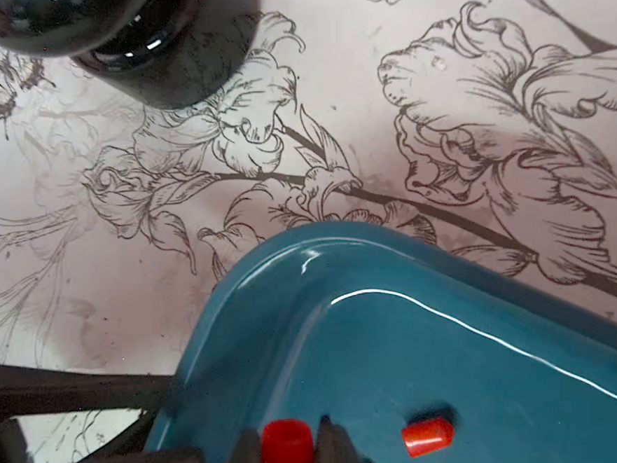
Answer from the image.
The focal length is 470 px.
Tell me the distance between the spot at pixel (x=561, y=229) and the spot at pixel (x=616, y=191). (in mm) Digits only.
23
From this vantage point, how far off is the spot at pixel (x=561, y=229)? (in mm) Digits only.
181
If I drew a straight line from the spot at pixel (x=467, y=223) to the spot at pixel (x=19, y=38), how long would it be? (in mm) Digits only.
184
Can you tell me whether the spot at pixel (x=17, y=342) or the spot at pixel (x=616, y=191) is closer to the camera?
spot at pixel (x=616, y=191)
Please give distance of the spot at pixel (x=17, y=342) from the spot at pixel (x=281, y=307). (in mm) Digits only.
178
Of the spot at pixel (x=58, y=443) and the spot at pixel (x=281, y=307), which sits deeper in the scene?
spot at pixel (x=58, y=443)
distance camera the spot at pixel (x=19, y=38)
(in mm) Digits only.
166
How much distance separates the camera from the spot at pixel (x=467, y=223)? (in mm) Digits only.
192
